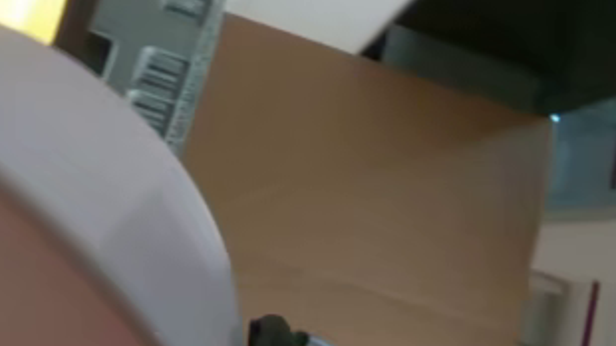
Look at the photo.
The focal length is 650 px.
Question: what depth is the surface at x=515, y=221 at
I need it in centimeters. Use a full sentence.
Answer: Measured from the camera, the surface at x=515, y=221 is 128.7 cm away.

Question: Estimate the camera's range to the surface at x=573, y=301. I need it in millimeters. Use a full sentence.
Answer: The distance from the camera to the surface at x=573, y=301 is 2645 mm.

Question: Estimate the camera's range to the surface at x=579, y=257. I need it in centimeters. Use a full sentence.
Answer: The depth of the surface at x=579, y=257 is 262.0 cm.

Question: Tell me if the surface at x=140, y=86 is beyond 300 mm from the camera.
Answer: yep

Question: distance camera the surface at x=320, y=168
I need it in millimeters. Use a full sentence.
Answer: In this image, the depth of the surface at x=320, y=168 is roughly 1194 mm.

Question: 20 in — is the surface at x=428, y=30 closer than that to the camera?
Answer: nope

